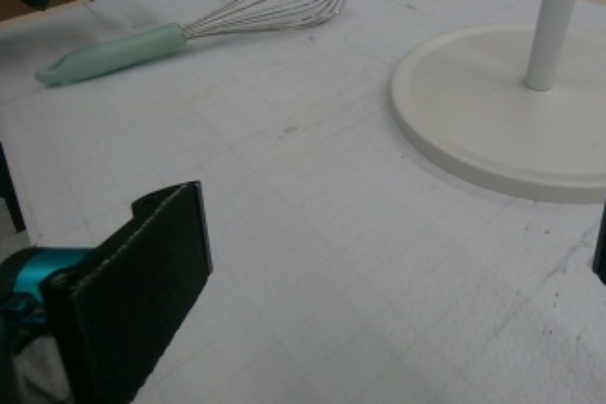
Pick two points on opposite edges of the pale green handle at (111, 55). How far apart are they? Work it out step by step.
Physical size ≈ 12.9 cm
Endpoints: (36, 76), (184, 36)
Size in pixels = √((184 - 36)² + (76 - 36)²) = 153 px
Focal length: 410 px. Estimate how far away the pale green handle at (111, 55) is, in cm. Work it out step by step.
Distance from the camera = focal length × physical size / size in pixels = 410 × 12.9 / 153 = 34.6 cm
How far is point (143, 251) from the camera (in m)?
0.07
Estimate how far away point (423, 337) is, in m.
0.17
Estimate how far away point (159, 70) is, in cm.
36.5
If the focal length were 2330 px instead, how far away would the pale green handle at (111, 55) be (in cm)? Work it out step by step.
Distance from the camera = focal length × physical size / size in pixels = 2330 × 12.9 / 153 = 196.5 cm
